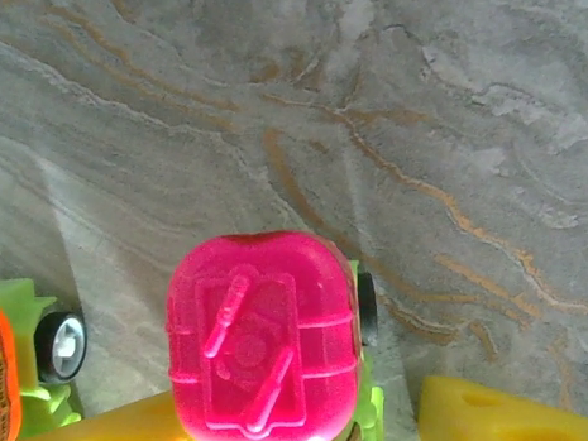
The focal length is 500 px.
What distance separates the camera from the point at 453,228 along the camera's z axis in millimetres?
91

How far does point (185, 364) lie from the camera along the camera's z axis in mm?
63

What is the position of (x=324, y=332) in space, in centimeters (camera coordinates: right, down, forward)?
(0.4, 1.4, 6.1)

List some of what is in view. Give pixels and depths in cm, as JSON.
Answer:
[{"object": "magenta-topped truck", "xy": [266, 354], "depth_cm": 6.1}]

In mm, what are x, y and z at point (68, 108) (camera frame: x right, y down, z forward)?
(-43, -22, 97)

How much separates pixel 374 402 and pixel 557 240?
45 millimetres

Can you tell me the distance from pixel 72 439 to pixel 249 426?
2.8 centimetres

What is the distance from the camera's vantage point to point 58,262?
3.92 inches

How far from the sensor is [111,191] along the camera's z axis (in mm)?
97

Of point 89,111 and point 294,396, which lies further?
point 89,111

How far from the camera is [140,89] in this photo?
3.75 inches

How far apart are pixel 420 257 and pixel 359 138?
2.5 centimetres

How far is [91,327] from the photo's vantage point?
0.10 meters

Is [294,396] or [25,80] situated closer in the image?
[294,396]

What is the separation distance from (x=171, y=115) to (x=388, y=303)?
0.06m

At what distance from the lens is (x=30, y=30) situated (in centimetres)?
9.7

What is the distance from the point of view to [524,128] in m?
0.09
